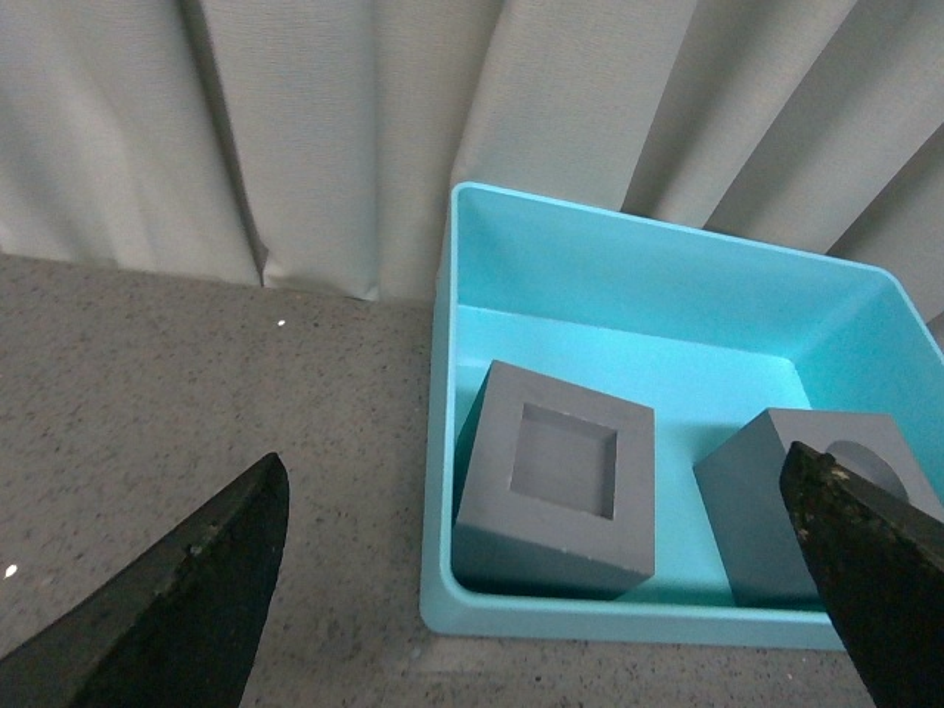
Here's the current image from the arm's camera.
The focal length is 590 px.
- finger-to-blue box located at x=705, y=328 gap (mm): 398
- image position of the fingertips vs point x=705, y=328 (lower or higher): lower
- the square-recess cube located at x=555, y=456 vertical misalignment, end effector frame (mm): 115 down
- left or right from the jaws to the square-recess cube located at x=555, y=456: right
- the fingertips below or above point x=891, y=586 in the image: above
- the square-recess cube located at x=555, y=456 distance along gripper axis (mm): 145
